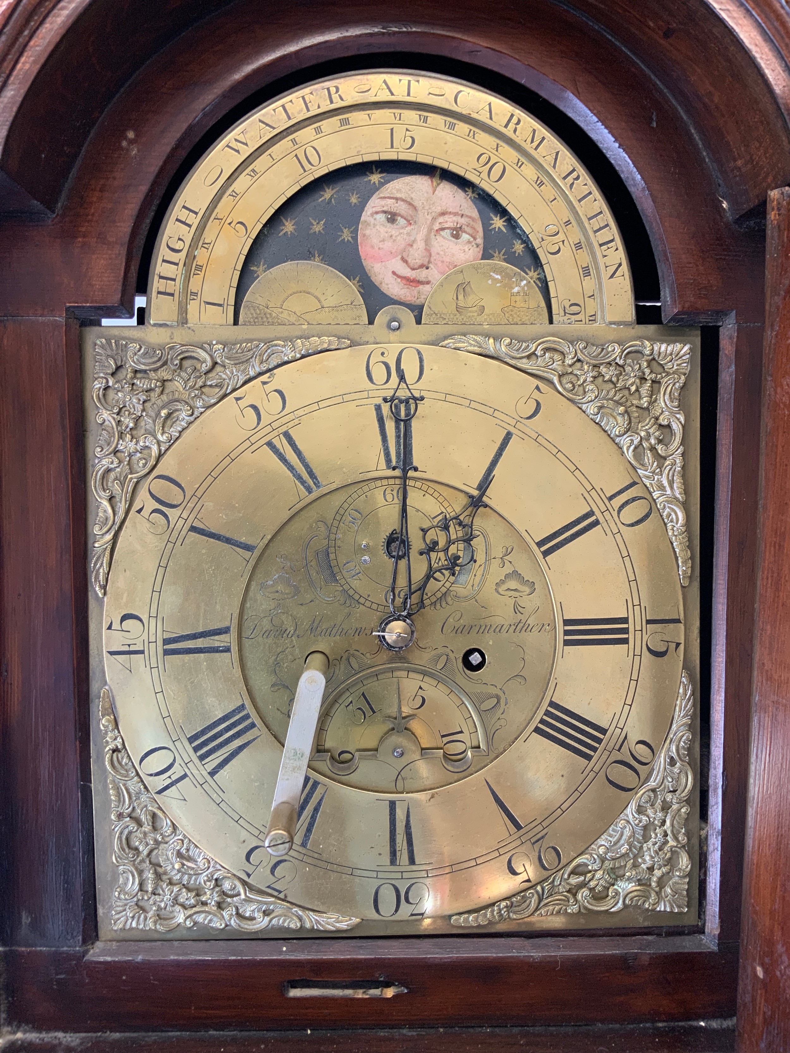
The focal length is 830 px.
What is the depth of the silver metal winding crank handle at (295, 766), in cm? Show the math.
Opposite edges: (317, 651), (276, 854)
Real size ≈ 9.6 cm
Size in pixels = √((317 − 276)² + (854 − 651)²) = 207 px
Depth = focal length × real size ÷ size in pixels = 830 × 9.6 ÷ 207 = 38.5 cm
